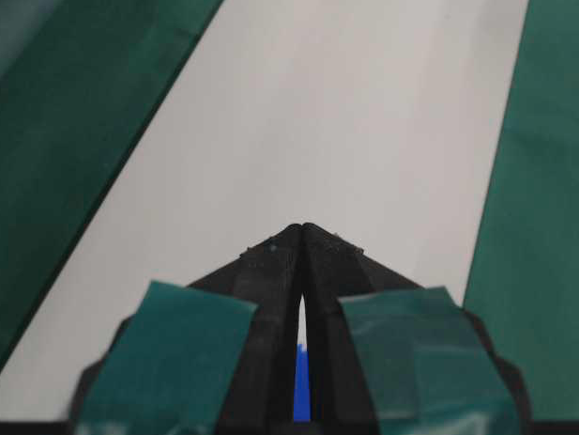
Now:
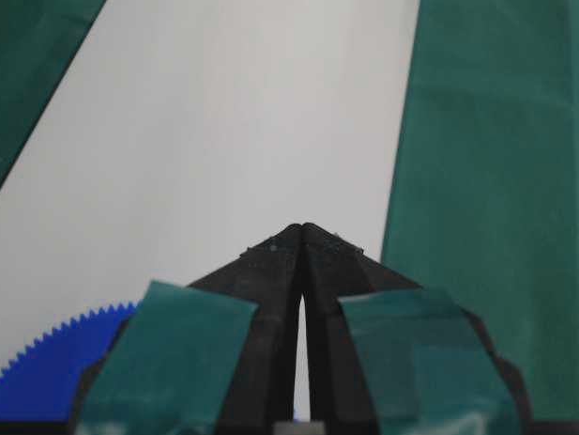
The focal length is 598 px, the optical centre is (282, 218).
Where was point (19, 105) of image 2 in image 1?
[125, 114]
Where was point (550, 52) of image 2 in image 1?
out of view
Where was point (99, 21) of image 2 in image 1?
[204, 37]
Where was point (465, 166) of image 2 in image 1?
[553, 216]
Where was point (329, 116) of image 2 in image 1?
[421, 153]
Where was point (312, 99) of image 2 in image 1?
[405, 133]
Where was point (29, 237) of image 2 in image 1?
[129, 244]
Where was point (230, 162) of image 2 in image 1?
[322, 189]
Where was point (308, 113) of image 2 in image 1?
[400, 147]
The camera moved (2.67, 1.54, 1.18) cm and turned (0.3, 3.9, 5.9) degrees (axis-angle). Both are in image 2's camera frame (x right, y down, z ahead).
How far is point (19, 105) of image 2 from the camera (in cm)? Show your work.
In image 1: (125, 114)
Lens distortion: small
Without the rotation = (125, 114) rotated by (-0.3, -3.9, -5.9) degrees = (71, 134)
Parallax in x = 71 - 19 = 52 px
Pixels from centre = 71 - 282 = -211 px
Depth = (focal length × move right - pixels from centre × move ahead) / parallax = (598 × 2.67 - (-211) × 1.18) / 52 = (1596.66 - (-248.98)) / 52 = 1845.64 / 52 = 35.5 cm
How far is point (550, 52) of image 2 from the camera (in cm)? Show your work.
In image 1: out of view, so can't triangulate
Depth by eye ≈ 39.3 cm
